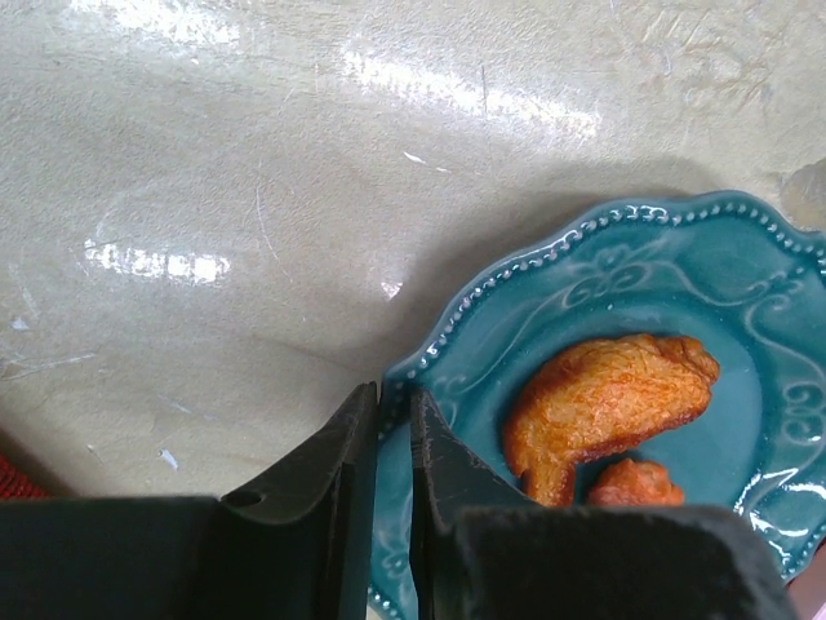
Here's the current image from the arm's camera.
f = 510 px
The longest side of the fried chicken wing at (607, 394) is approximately 74 millimeters.
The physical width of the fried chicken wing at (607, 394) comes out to 38 millimeters.
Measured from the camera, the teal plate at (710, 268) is 162 millimeters away.
